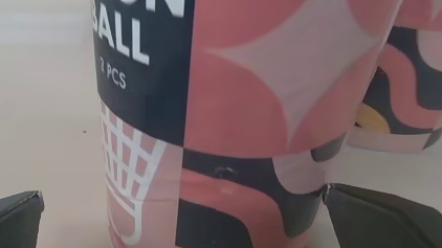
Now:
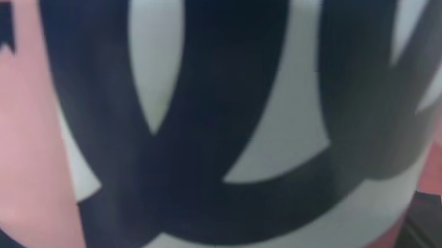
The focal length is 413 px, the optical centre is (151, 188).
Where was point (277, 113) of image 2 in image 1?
out of view
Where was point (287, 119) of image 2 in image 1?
out of view
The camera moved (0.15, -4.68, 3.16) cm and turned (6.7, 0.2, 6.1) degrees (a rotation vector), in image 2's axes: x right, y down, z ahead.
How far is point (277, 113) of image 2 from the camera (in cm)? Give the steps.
Same point in image 1: out of view, so can't triangulate
Depth: about 4.0 cm
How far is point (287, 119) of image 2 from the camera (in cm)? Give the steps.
Same point in image 1: out of view, so can't triangulate
Depth: about 4.0 cm
